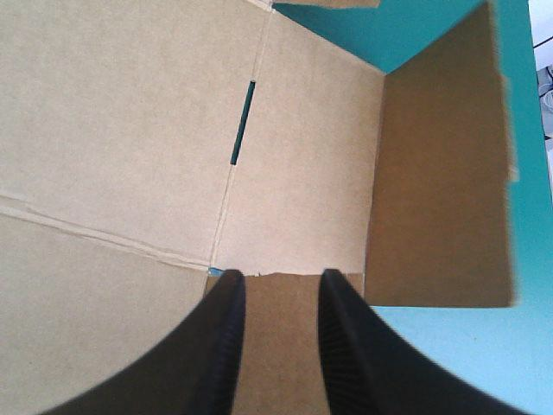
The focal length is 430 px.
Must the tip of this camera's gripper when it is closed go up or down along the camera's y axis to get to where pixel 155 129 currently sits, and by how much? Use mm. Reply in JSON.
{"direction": "up", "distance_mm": 64}

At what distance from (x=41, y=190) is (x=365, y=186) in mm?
205

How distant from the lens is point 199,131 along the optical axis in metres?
0.247

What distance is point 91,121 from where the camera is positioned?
217 mm

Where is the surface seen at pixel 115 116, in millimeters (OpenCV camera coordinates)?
(-84, -37, 224)

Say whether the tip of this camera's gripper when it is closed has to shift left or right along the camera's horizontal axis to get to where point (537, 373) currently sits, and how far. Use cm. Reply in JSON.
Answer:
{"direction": "right", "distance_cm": 21.8}

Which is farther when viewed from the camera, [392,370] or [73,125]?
[73,125]

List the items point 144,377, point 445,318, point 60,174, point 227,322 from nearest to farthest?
point 144,377 → point 227,322 → point 60,174 → point 445,318

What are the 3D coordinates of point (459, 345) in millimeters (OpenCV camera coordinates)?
(135, 117, 318)

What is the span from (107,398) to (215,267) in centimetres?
17.3

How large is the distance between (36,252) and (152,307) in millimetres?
59

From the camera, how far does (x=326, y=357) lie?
0.352 feet

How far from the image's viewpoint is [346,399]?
0.083 m

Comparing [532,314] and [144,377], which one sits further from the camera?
[532,314]

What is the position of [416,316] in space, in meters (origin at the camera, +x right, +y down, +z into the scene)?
(0.099, 0.091, 0.301)

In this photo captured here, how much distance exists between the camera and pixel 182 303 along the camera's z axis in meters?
0.222

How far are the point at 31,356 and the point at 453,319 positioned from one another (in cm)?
27.4

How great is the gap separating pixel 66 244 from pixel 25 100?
0.232 feet

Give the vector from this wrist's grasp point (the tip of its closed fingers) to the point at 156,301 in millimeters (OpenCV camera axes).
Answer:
(-61, 25, 93)

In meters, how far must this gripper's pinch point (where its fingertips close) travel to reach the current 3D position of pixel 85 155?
0.140

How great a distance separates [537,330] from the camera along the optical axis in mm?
371

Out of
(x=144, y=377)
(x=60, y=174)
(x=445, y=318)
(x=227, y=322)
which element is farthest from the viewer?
(x=445, y=318)

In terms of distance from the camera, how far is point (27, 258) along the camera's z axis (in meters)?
0.190

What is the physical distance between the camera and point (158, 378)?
0.226 feet

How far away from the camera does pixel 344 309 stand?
9.4cm

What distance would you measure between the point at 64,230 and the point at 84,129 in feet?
0.168
